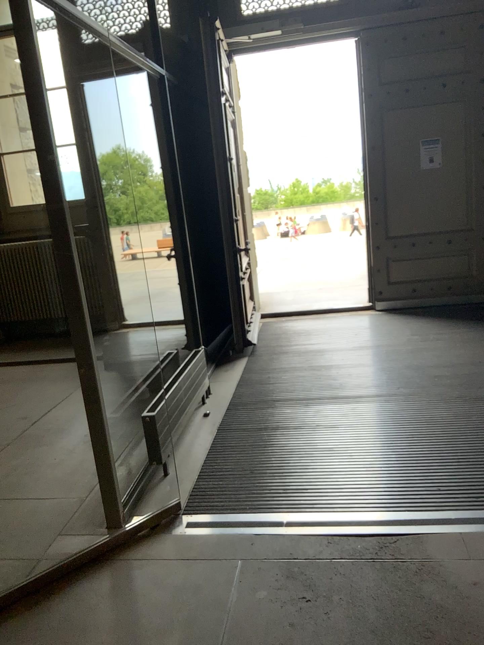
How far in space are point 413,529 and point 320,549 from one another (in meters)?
0.41

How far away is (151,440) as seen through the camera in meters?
3.06

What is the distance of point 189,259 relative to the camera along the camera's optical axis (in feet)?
13.6

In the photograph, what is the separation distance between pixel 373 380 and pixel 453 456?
4.01 feet

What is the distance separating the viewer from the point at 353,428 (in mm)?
3248

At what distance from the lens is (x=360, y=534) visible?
227 centimetres

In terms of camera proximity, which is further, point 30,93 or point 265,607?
point 30,93

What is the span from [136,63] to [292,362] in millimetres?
2581

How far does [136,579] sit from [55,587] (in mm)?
332

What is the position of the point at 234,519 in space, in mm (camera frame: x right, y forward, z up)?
(-39, 2465, -909)

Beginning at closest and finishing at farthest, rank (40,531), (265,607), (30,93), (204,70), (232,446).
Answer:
(265,607)
(30,93)
(40,531)
(232,446)
(204,70)

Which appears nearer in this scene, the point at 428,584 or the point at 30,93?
the point at 428,584

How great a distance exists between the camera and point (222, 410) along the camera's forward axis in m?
3.77

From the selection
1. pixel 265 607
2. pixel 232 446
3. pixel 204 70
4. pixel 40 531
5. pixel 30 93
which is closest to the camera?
pixel 265 607

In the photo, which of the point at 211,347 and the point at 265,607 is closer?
the point at 265,607

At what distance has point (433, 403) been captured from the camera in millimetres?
3469

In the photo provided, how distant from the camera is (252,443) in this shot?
10.5 feet

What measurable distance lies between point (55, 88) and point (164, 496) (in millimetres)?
1943

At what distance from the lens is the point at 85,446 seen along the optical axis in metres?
3.43

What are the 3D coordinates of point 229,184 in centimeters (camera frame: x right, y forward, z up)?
(-12, 473, 120)

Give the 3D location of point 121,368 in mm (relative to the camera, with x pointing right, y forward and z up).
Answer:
(-1079, 4762, -418)

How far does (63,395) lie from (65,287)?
229 cm

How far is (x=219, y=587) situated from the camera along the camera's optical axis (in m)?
2.05
